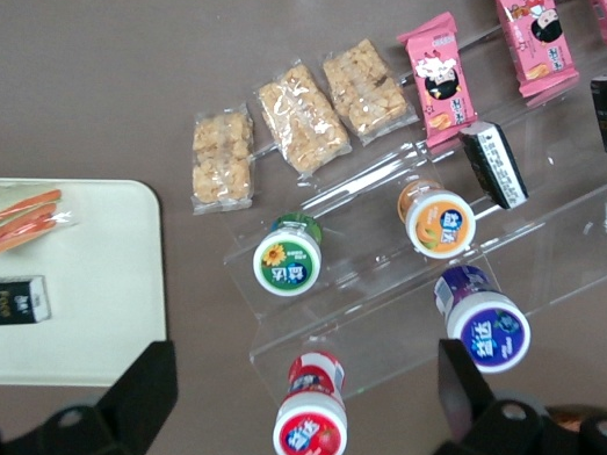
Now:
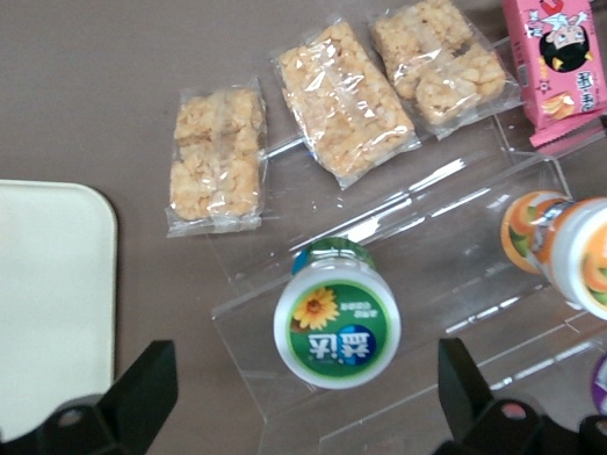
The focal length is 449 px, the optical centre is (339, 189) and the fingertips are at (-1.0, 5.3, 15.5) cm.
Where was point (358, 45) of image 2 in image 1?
[310, 82]
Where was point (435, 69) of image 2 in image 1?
[360, 98]
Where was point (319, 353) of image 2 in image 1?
[277, 277]
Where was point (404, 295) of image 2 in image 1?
[340, 245]
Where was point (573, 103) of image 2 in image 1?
[450, 119]
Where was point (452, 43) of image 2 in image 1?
[374, 77]
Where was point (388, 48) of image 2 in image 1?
[331, 82]
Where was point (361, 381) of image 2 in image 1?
[300, 292]
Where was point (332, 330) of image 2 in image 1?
[283, 265]
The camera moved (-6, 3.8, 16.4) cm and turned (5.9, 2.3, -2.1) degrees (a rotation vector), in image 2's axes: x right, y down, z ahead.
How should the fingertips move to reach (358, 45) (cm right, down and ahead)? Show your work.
Same point in image 1: (310, 82)
Lens distortion: small
With the camera's turn undone = (310, 82) rotated by (-5.9, -2.3, 2.1) degrees = (296, 128)
Shift in y = 128 − 45 = 83 px
Pixels from centre = 128 − 189 = -61 px
Depth = (focal length × move down − pixels from centre × move ahead) / shift = (449 × 3.8 − (-61) × 16.4) / 83 = (1706.2 − (-1000.4)) / 83 = 2706.6 / 83 = 32.6 cm
Right of the camera = (x − centre x) × depth / focal length = (358 − 339) × 32.6 / 449 = 1.4 cm
Down from the camera = (y − centre y) × depth / focal length = (45 − 189) × 32.6 / 449 = -10.5 cm
From the fingertips = (right, down, depth) − fingertips = (1.4, -10.5, 32.6) − (-1.0, 5.3, 15.5) = (2.4, -15.8, 17.1) cm
Is that point where the fingertips would close? no
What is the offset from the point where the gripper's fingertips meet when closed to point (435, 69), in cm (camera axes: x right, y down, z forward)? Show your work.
Same point in image 1: (360, 98)
Lens distortion: small
With the camera's turn undone = (360, 98) rotated by (-5.9, -2.3, 2.1) degrees = (344, 146)
Shift in x = 344 − 435 = -91 px
Pixels from centre = 344 − 339 = 5 px
Depth = (focal length × move right − pixels from centre × move ahead) / shift = (449 × (-6) − 5 × 16.4) / (-91) = (-2694 − 82) / (-91) = -2776 / (-91) = 30.5 cm
Right of the camera = (x − centre x) × depth / focal length = (435 − 339) × 30.5 / 449 = 6.5 cm
Down from the camera = (y − centre y) × depth / focal length = (69 − 189) × 30.5 / 449 = -8.2 cm
From the fingertips = (right, down, depth) − fingertips = (6.5, -8.2, 30.5) − (-1.0, 5.3, 15.5) = (7.5, -13.5, 15.0) cm
Is that point where the fingertips would close? no
